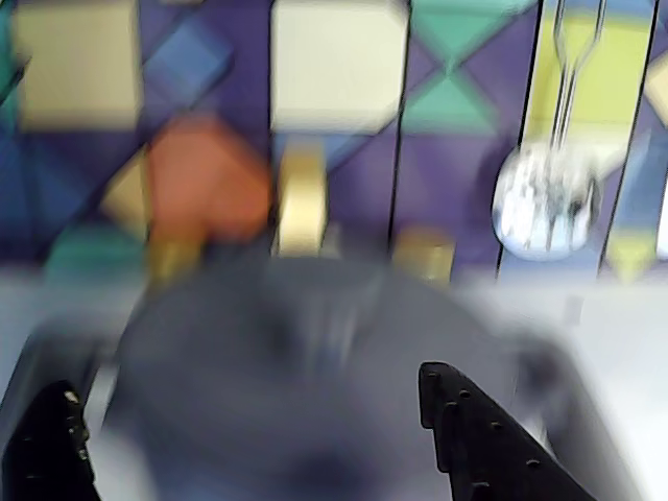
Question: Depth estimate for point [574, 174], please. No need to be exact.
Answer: 31 cm

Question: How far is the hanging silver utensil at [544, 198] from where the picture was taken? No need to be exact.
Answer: 31 cm

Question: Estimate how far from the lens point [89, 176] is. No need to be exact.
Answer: 30 cm

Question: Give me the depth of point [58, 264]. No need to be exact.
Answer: 32 cm

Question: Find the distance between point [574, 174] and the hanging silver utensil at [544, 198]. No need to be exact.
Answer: 2 cm

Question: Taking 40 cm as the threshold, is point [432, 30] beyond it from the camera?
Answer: no

